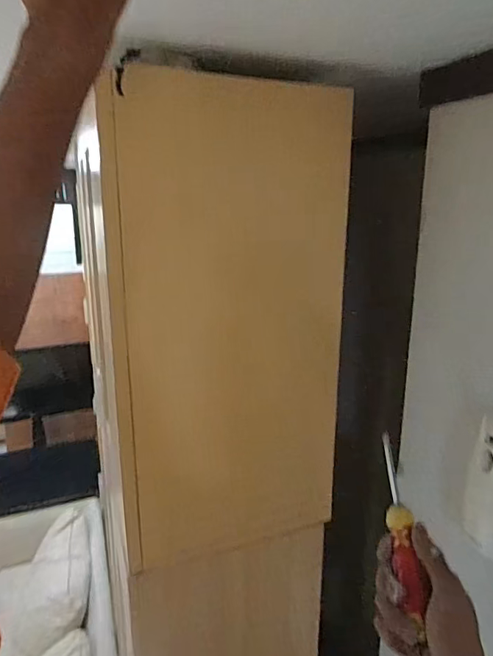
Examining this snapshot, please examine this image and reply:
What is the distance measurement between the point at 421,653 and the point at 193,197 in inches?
26.78

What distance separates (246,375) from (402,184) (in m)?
0.479

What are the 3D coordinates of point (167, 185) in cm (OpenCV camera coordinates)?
(-12.9, -23.5, 76.9)

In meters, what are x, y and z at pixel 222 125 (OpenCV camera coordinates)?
(-0.039, -0.337, 0.769)

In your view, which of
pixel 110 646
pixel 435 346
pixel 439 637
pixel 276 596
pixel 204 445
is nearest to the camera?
pixel 439 637

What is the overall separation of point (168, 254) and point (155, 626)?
2.654ft

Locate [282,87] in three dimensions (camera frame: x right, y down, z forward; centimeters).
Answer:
(6.2, -40.7, 77.7)

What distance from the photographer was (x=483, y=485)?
718 mm

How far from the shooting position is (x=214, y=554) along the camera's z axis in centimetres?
106.7

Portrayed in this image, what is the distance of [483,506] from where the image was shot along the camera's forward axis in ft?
2.398

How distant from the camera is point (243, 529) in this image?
1064 millimetres

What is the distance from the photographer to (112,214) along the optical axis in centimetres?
73.9

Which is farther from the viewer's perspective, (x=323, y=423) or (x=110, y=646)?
(x=110, y=646)

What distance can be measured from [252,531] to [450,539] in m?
0.423

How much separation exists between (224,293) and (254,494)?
18.36 inches

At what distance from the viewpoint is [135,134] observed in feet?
2.319

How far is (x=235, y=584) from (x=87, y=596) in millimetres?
1730

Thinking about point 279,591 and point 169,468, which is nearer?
point 169,468

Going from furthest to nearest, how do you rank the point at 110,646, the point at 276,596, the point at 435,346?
the point at 110,646
the point at 276,596
the point at 435,346

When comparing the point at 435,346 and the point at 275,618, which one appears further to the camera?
the point at 275,618

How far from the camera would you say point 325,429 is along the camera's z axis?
3.310ft

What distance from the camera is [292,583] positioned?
1.104 metres

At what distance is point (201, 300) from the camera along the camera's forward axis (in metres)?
0.870
